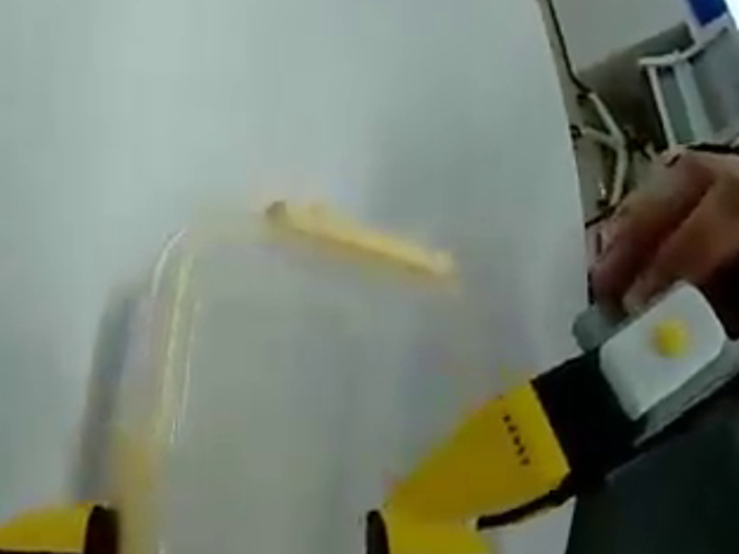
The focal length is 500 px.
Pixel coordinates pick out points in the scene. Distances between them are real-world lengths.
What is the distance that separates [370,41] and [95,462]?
0.829 feet

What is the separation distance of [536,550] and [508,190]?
0.812 feet

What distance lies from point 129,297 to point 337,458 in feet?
0.371

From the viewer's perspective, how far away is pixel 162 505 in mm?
160

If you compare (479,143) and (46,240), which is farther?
(479,143)

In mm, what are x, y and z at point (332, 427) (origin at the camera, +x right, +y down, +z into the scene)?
(-14, 65, 211)

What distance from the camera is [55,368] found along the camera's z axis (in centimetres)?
14.4

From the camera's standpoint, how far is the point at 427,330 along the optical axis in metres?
0.255

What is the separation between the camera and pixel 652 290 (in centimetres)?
14.0

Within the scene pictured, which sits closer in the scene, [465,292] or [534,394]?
[534,394]

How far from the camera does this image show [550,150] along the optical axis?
0.376m

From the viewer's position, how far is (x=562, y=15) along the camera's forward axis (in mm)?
2364

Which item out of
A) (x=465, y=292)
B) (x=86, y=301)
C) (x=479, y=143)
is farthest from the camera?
(x=479, y=143)

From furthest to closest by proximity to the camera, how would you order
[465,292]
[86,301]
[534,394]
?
[465,292]
[86,301]
[534,394]

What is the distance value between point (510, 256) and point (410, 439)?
5.32 inches

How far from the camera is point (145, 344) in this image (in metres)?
0.166

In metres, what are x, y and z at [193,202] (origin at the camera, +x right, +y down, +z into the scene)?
(-0.068, -0.029, 0.185)

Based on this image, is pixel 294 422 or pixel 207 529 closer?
pixel 207 529

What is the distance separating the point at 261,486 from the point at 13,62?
198 millimetres

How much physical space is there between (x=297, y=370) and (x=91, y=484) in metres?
0.094

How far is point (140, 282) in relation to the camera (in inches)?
6.60

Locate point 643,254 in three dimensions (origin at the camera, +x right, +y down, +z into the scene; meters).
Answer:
(0.093, -0.007, 0.149)

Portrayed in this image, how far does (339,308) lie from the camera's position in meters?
0.222
